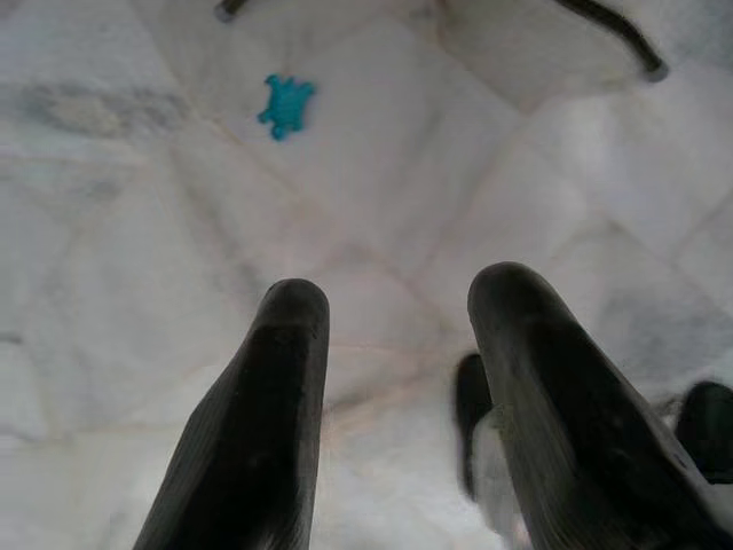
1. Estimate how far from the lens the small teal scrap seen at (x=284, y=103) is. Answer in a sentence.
I'd estimate 70.0 centimetres.
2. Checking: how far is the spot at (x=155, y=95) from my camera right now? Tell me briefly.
Maybe 72.2 centimetres.
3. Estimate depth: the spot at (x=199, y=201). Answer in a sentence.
Its depth is about 70.2 centimetres.
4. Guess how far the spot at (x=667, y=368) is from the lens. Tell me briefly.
Somewhere near 64.1 centimetres.
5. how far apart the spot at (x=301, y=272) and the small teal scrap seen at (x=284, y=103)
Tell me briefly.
Estimated: 25.5 centimetres.
